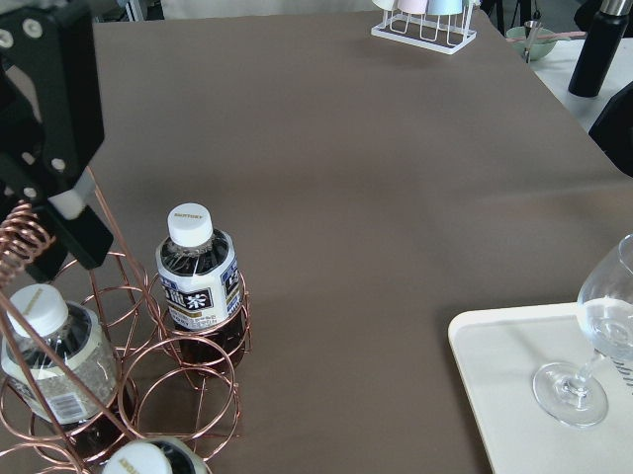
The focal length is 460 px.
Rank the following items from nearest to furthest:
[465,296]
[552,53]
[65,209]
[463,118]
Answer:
[65,209], [465,296], [463,118], [552,53]

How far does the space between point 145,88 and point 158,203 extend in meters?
0.41

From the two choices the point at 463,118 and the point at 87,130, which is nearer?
the point at 87,130

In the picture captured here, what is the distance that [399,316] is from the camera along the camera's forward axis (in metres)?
0.54

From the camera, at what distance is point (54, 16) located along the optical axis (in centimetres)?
14.4

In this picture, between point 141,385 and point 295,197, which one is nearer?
point 141,385

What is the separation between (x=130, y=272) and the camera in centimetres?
60.4

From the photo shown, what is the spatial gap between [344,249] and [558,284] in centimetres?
27.1

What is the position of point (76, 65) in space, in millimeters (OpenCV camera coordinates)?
(-82, -58, 155)

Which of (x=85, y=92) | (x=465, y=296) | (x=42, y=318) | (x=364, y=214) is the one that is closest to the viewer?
(x=85, y=92)

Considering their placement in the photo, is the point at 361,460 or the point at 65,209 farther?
the point at 361,460

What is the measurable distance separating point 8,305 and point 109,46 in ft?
3.82

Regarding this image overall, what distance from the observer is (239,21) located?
49.85 inches

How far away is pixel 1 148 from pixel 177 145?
2.250 feet

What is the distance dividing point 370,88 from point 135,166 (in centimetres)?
49.4

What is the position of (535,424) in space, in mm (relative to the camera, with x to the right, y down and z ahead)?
(212, 184, 444)

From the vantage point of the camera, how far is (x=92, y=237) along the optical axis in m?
0.20

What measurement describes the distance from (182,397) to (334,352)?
0.17 meters

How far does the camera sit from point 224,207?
2.274 ft

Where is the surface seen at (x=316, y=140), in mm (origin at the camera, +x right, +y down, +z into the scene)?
(-1, -170, 819)

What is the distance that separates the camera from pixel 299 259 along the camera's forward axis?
61.2cm

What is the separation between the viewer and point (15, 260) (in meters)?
0.18

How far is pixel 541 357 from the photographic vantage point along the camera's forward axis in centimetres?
49.6
